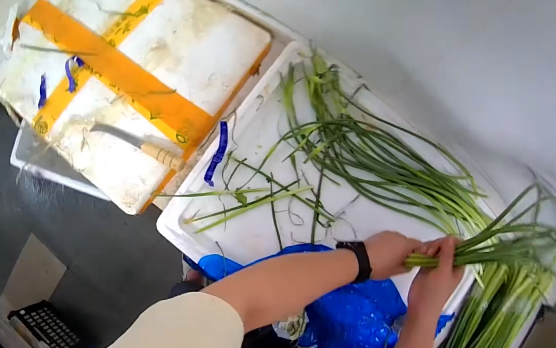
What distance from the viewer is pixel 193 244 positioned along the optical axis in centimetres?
54.3

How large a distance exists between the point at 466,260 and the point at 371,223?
0.21 metres

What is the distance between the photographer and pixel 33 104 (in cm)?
54.1

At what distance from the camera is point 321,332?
0.54m

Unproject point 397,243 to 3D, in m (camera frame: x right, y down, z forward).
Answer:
(0.200, 0.107, 0.487)

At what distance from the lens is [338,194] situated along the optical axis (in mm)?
589

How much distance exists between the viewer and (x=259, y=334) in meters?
0.64

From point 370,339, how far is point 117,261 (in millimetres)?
1204

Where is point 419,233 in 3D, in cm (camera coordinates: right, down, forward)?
(28.5, 10.8, 57.9)

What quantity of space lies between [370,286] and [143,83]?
0.59 metres

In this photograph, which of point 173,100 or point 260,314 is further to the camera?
point 173,100

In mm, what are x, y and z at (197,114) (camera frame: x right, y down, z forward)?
(-143, -109, 562)

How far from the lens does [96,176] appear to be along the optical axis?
21.18 inches

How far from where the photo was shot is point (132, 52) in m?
0.56

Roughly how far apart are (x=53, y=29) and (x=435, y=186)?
910 mm

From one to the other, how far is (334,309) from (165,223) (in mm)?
360

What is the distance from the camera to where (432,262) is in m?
0.42

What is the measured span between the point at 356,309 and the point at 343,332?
0.05 meters

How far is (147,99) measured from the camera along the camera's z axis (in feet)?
1.82

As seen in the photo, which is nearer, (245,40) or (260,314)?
(260,314)
